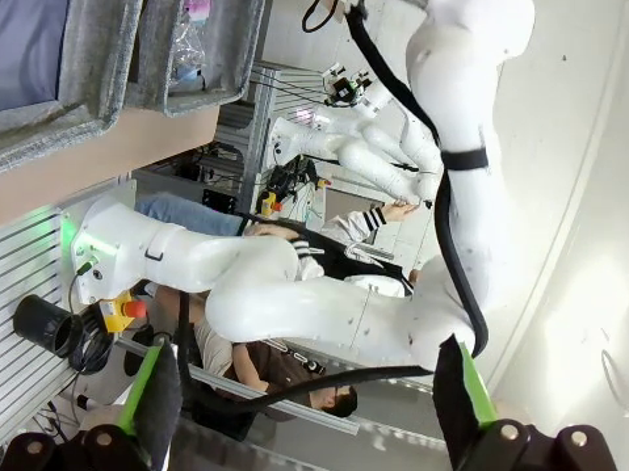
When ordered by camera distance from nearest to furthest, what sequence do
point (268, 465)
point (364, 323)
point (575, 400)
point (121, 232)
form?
point (364, 323) → point (121, 232) → point (575, 400) → point (268, 465)

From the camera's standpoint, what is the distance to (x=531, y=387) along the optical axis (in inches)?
117.88

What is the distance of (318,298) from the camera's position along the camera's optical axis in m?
0.718

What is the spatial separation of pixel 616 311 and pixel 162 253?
96.71 inches

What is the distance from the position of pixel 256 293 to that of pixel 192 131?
0.344 meters

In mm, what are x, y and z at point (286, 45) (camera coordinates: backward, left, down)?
(-3242, 183, -1368)

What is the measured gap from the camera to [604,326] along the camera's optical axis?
2.339 meters

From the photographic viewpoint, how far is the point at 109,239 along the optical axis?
801 mm

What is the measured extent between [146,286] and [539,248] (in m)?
3.185

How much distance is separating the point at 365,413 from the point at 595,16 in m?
3.575

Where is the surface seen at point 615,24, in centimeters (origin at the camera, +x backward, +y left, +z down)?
(-288.4, -233.8, -158.9)

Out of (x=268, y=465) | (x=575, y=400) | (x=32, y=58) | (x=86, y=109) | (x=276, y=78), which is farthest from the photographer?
(x=268, y=465)

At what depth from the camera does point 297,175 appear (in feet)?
7.409

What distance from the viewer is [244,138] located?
186.5 centimetres

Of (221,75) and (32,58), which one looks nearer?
(32,58)

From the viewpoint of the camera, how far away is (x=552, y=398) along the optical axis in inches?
103.47

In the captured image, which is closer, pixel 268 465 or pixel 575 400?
pixel 575 400

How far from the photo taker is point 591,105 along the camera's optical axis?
3089mm

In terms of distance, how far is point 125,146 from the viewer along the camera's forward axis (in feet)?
2.121

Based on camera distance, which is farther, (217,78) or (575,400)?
(575,400)

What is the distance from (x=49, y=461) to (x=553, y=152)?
3.685 meters

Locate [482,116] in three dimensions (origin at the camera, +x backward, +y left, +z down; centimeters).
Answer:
(-48.7, -18.4, -12.8)

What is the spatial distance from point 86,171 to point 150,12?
8.82 inches
